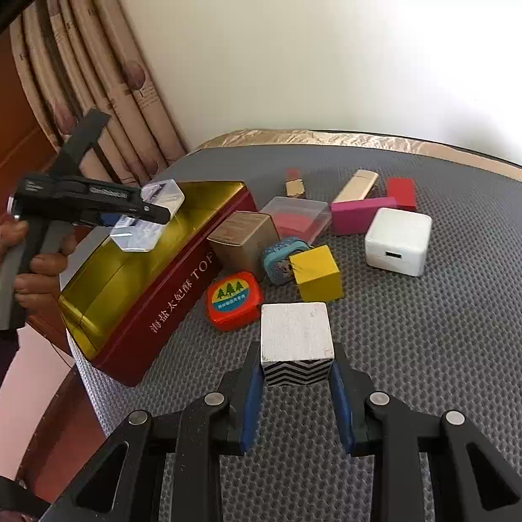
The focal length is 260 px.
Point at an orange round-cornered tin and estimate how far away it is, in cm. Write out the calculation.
Position in the image: (234, 300)
Edges: (206, 314), (261, 290)
Size in pixels = √((261 − 206)² + (314 − 290)²) = 60 px
True size ≈ 5.0 cm
Depth = focal length × true size ÷ size in pixels = 260 × 5.0 ÷ 60 = 21.7 cm
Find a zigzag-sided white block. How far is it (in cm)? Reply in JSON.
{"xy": [297, 343], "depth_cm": 10.1}
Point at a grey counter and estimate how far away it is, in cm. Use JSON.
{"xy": [485, 335], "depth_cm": 14.9}
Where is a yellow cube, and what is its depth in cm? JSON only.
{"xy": [317, 274], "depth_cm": 18.4}
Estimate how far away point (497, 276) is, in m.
0.17
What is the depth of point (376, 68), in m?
0.31
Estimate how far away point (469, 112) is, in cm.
27.9
